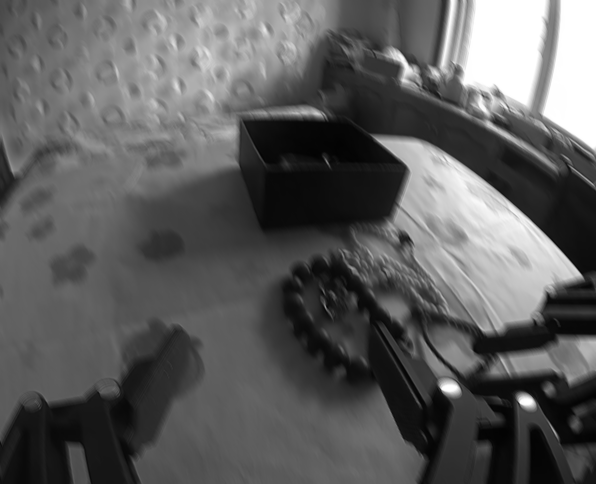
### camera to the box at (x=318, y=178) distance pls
213 mm

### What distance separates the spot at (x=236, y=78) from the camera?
1806 mm

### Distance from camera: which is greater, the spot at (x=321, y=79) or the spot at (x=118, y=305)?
the spot at (x=321, y=79)

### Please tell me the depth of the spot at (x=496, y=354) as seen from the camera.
145 mm

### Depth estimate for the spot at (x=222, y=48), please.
1625 mm

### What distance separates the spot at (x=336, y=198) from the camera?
231 mm

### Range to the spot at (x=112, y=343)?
138 mm

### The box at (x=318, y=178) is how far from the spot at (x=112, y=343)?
179 mm

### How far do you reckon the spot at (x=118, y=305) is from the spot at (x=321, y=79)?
2366 mm

